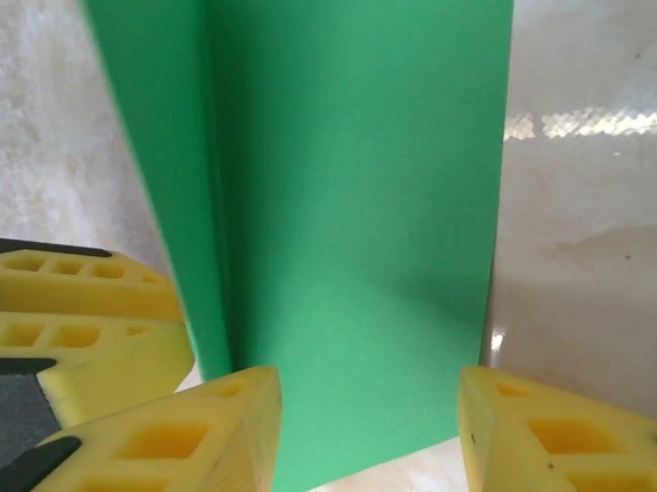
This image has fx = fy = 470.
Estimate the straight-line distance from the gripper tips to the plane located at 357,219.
~3.7 cm
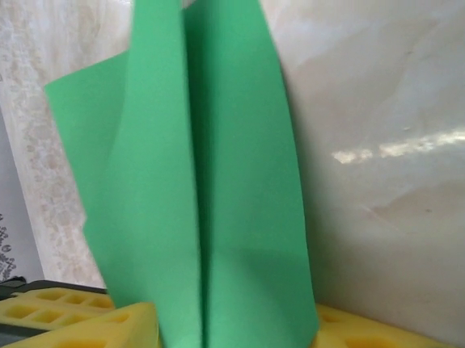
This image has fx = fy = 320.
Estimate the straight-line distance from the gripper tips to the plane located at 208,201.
~3.5 cm
